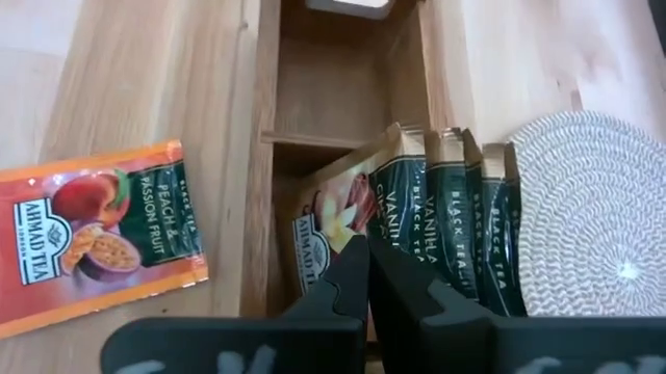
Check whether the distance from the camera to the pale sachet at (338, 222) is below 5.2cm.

nope

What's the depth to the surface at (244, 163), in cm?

roughly 16.3cm

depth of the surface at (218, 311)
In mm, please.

roughly 143mm

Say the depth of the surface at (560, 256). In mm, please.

roughly 184mm

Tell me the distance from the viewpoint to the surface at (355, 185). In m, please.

roughly 0.117m

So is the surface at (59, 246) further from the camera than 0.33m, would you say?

nope

